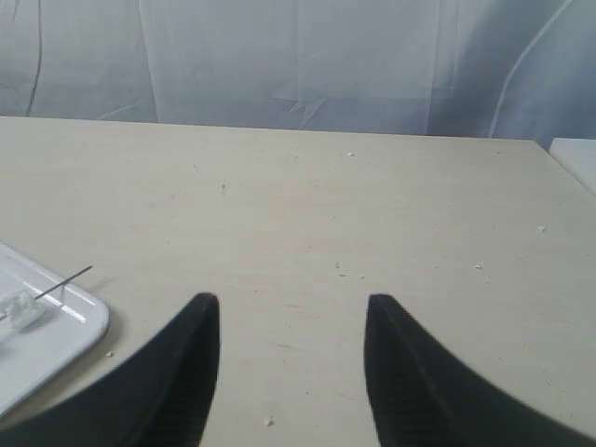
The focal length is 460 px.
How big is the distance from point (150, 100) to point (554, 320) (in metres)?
0.684

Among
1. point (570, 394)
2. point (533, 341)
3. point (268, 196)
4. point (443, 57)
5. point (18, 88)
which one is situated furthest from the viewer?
point (18, 88)

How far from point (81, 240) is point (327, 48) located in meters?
0.479

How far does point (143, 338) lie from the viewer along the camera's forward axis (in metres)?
0.341

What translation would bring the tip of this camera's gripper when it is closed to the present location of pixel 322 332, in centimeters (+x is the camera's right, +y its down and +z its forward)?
(2.1, 6.7, 23.3)

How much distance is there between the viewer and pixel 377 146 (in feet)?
2.135

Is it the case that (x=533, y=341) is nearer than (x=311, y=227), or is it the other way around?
(x=533, y=341)

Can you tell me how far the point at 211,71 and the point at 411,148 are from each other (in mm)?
350

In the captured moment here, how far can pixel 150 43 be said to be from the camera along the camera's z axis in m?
0.744

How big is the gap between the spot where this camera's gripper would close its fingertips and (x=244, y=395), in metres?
0.210

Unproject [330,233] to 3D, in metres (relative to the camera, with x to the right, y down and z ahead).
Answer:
(0.034, 0.030, 0.465)

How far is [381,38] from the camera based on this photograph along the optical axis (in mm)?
721

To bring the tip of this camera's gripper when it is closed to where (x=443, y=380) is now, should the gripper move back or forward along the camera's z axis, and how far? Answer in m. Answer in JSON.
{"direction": "back", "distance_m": 0.042}

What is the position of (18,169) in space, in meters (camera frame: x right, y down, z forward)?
(-0.327, -0.040, 0.545)

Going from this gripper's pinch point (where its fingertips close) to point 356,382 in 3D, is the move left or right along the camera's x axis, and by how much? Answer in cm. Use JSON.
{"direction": "right", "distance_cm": 4.1}

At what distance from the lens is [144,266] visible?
0.408 meters

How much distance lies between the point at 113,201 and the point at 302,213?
20.4 cm

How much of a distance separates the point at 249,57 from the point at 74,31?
286mm

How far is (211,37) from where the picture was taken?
28.77 inches

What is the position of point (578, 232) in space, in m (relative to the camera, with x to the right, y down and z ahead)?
(0.297, 0.030, 0.488)

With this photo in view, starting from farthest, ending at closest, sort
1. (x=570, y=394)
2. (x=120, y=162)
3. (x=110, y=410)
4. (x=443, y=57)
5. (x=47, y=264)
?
(x=443, y=57) → (x=120, y=162) → (x=47, y=264) → (x=570, y=394) → (x=110, y=410)

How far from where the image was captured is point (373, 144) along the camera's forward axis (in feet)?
2.154

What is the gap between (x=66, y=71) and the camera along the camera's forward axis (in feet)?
2.587

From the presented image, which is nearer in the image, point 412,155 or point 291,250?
point 291,250

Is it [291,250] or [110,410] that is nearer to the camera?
[110,410]

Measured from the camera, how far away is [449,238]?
467 millimetres

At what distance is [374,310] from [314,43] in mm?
678
